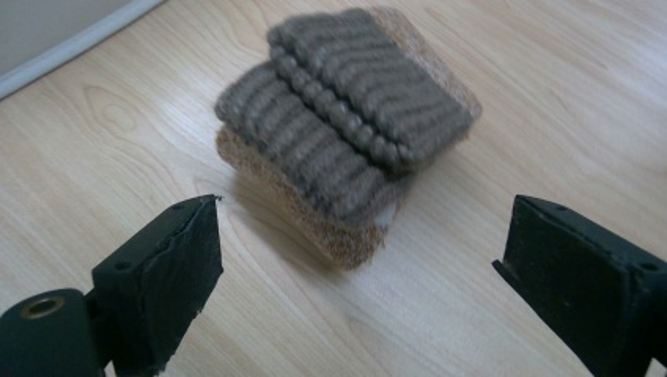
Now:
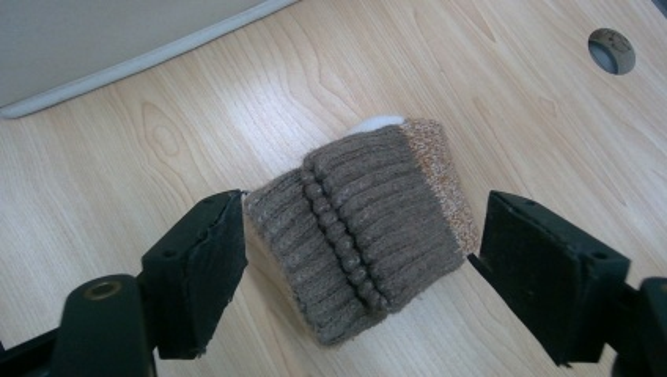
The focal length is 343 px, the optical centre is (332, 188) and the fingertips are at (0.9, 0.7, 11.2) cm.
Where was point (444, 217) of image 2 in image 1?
[437, 85]
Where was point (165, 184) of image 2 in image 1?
[130, 160]
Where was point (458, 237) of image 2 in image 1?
[459, 99]
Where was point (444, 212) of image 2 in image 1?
[435, 81]
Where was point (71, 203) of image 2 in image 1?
[24, 205]
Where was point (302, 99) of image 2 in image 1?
[254, 46]
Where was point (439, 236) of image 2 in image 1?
[439, 98]
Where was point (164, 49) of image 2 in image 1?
[94, 29]
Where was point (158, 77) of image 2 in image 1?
[95, 60]
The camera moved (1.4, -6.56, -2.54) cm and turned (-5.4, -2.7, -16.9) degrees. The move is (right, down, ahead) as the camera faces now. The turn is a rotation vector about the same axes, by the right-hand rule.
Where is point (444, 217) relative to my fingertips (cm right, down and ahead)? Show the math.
In image 1: (437, 85)
Lens distortion: small
With the camera's turn undone = (437, 85) rotated by (5.4, 2.7, 16.9) degrees = (490, 87)
Shift in y = 87 - 217 = -130 px
Pixels from centre = 87 - 188 = -101 px
Depth = (focal length * move down - pixels from centre * move ahead) / shift = (343 * (-6.56) - (-101) * (-2.54)) / (-130) = (-2250.08 - 256.54) / (-130) = -2506.62 / (-130) = 19.3 cm
Right of the camera = (x - centre x) * depth / focal length = (444 - 332) * 19.3 / 343 = 6.3 cm
Down from the camera = (y - centre y) * depth / focal length = (217 - 188) * 19.3 / 343 = 1.6 cm
From the fingertips = (right, down, depth) - fingertips = (6.3, 1.6, 19.3) - (0.9, 0.7, 11.2) = (5.4, 0.9, 8.1) cm
Between the fingers? no
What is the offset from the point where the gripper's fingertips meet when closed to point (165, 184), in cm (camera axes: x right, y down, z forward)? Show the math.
In image 1: (130, 160)
Lens distortion: small
With the camera's turn undone = (130, 160) rotated by (5.4, 2.7, 16.9) degrees = (169, 73)
Shift in y = 73 - 184 = -111 px
Pixels from centre = 73 - 188 = -115 px
Depth = (focal length * move down - pixels from centre * move ahead) / shift = (343 * (-6.56) - (-115) * (-2.54)) / (-111) = (-2250.08 - 292.1) / (-111) = -2542.18 / (-111) = 22.9 cm
Right of the camera = (x - centre x) * depth / focal length = (165 - 332) * 22.9 / 343 = -11.1 cm
Down from the camera = (y - centre y) * depth / focal length = (184 - 188) * 22.9 / 343 = -0.3 cm
From the fingertips = (right, down, depth) - fingertips = (-11.1, -0.3, 22.9) - (0.9, 0.7, 11.2) = (-12.0, -1.0, 11.7) cm
Between the fingers? no
